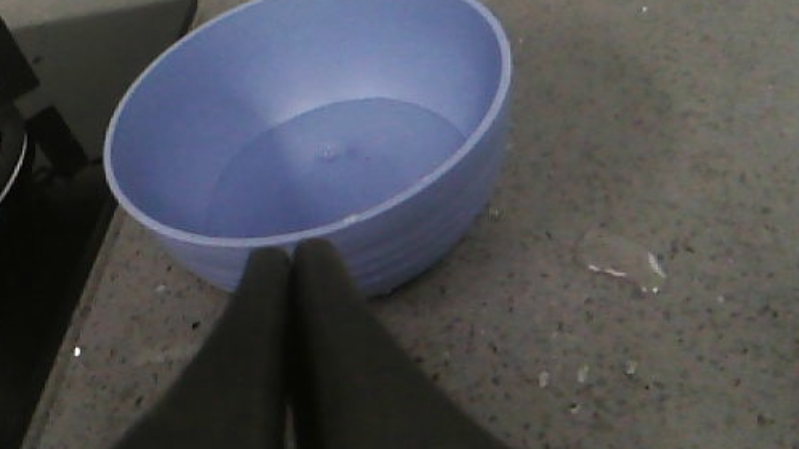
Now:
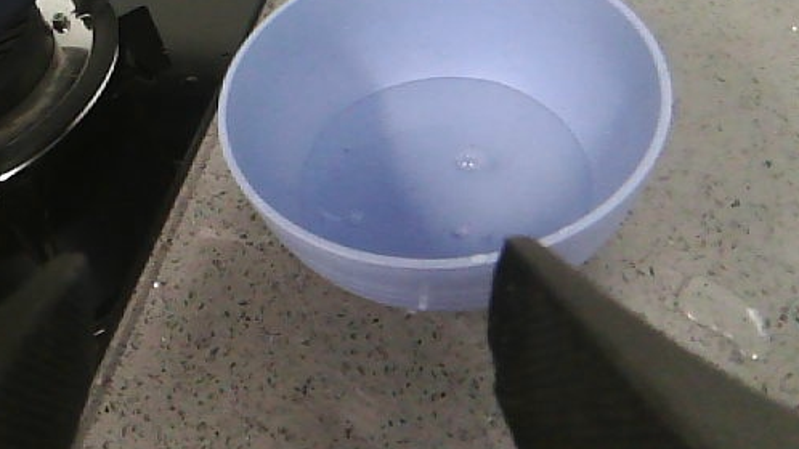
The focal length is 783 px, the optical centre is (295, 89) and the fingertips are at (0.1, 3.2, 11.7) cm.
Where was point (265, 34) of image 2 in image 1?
[147, 83]
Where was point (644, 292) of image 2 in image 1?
[544, 255]
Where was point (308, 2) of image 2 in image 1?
[187, 49]
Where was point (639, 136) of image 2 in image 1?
[489, 92]
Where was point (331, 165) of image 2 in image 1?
[236, 201]
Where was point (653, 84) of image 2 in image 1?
[494, 46]
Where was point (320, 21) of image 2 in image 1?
[201, 66]
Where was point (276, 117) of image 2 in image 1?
[172, 162]
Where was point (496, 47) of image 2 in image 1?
[370, 63]
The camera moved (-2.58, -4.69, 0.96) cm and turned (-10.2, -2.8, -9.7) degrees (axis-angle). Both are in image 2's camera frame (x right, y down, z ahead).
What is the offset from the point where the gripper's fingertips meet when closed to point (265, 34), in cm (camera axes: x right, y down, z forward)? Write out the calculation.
Same point in image 1: (147, 83)
Lens distortion: small
With the camera's turn undone = (147, 83) rotated by (10.2, 2.8, 9.7) degrees = (199, -79)
Shift in y = -79 - 34 = -113 px
Pixels from centre = -79 - 89 = -168 px
Depth = (focal length * move down - pixels from centre * move ahead) / shift = (783 * (-4.69) - (-168) * 0.96) / (-113) = (-3672.27 - (-161.28)) / (-113) = -3510.99 / (-113) = 31.1 cm
Right of the camera = (x - centre x) * depth / focal length = (265 - 295) * 31.1 / 783 = -1.2 cm
Down from the camera = (y - centre y) * depth / focal length = (34 - 89) * 31.1 / 783 = -2.2 cm
Offset = (right, down, depth) - fingertips = (-1.2, -2.2, 31.1) - (0.1, 3.2, 11.7) = (-1.3, -5.4, 19.4) cm
Between the fingers? no
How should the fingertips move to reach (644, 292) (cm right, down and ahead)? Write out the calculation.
Same point in image 1: (544, 255)
Lens distortion: small
With the camera's turn undone = (544, 255) rotated by (10.2, 2.8, 9.7) degrees = (560, 157)
Shift in y = 157 - 292 = -135 px
Pixels from centre = 157 - 89 = 68 px
Depth = (focal length * move down - pixels from centre * move ahead) / shift = (783 * (-4.69) - 68 * 0.96) / (-135) = (-3672.27 - 65.28) / (-135) = -3737.55 / (-135) = 27.7 cm
Right of the camera ≈ 12.2 cm
Down from the camera ≈ 7.1 cm
Offset = (right, down, depth) - fingertips = (12.2, 7.1, 27.7) - (0.1, 3.2, 11.7) = (12.1, 3.9, 16.0) cm
Between the fingers? no
